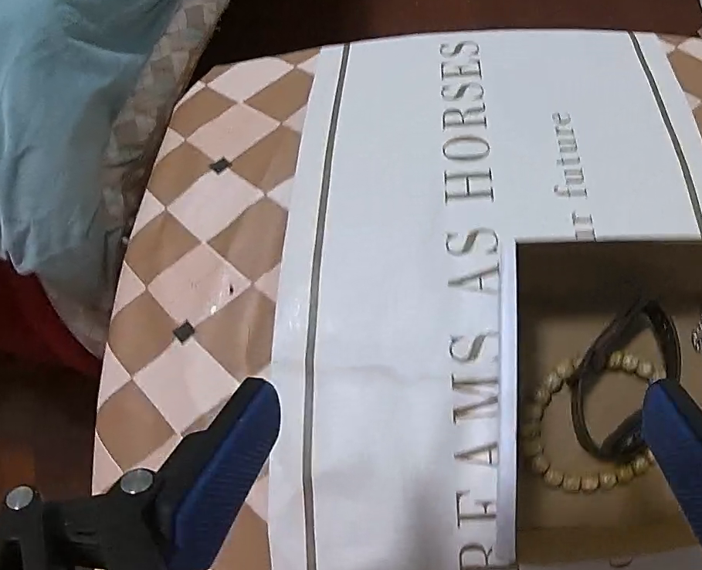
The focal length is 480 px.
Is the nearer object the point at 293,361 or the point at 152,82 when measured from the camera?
the point at 293,361

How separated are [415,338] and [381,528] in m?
0.099

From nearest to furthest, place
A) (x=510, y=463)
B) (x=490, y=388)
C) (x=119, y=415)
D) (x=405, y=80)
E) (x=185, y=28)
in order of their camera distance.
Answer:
(x=510, y=463), (x=490, y=388), (x=119, y=415), (x=405, y=80), (x=185, y=28)

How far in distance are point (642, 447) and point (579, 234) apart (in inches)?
4.76

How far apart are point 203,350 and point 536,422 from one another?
0.613 feet

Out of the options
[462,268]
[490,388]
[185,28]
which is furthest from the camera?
[185,28]

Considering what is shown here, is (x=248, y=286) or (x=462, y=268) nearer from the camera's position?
(x=462, y=268)

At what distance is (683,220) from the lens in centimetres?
22.1

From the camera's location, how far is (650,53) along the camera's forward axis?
269 millimetres

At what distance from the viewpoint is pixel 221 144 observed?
0.331m

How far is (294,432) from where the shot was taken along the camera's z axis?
0.239 meters

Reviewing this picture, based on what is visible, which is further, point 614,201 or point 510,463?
point 614,201

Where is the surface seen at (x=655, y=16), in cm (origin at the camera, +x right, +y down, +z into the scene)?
(71.0, -65.9, 83.7)

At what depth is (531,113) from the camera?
274 mm

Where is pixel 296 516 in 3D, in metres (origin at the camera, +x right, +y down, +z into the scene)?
(-0.033, 0.117, 0.222)

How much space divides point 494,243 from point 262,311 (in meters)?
0.136

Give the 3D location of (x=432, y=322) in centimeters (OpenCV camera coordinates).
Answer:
(4.1, 1.9, 24.2)

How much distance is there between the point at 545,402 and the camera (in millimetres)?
205

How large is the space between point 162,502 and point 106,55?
15.61 inches

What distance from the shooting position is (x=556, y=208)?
246 millimetres

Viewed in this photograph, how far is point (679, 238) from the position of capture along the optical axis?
0.153m

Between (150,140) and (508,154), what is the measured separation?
0.346 meters

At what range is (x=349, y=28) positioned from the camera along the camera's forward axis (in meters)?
1.030
